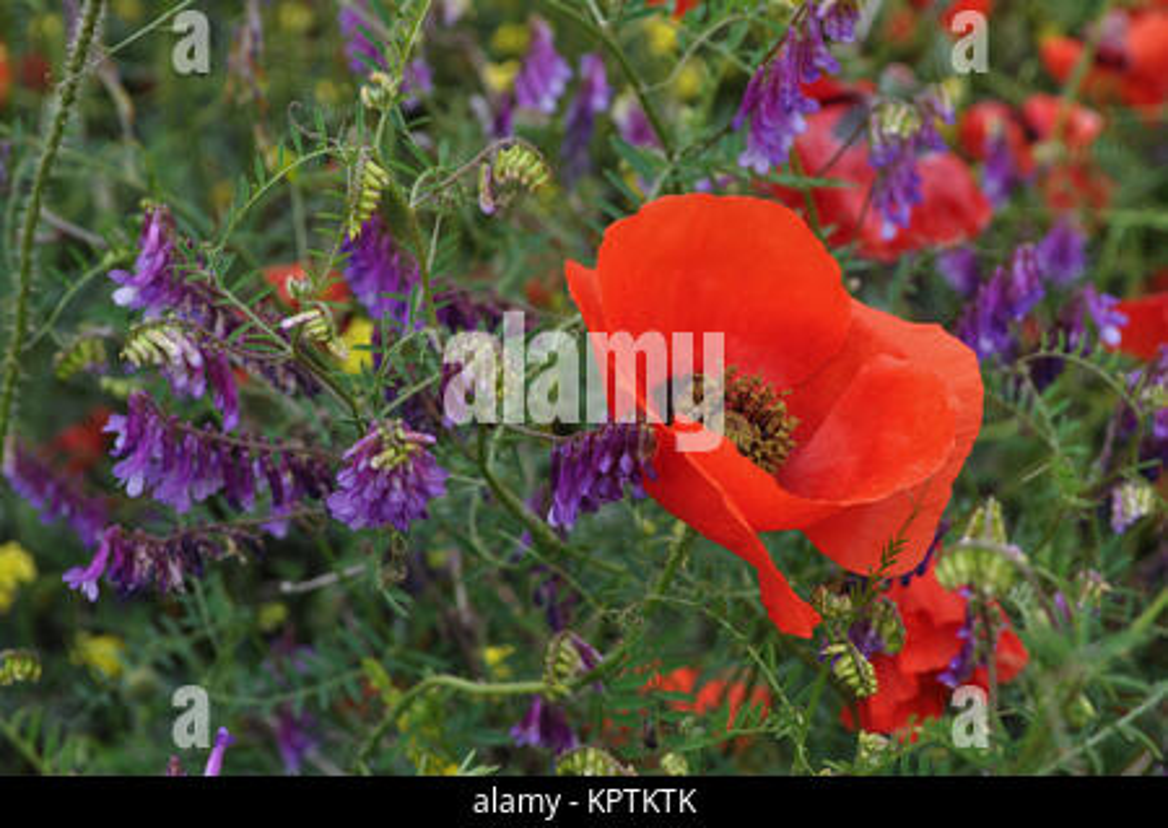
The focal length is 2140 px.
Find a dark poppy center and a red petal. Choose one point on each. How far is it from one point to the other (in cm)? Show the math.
Dark poppy center: pixel (748, 416), depth: about 37.4 cm
Red petal: pixel (927, 497), depth: about 34.2 cm
Gap across the image: about 2.9 cm
Depth gap = 37.4 - 34.2 = 3.2 cm
Total distance = sqrt(gap across the image^2 + depth gap^2) = sqrt(2.9^2 + 3.2^2) = 4.3 cm
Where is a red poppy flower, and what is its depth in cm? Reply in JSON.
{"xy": [811, 398], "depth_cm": 37.1}
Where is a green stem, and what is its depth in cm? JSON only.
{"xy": [429, 686], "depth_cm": 35.4}
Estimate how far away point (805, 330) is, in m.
0.36
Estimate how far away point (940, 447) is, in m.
0.33
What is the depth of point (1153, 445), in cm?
40.0
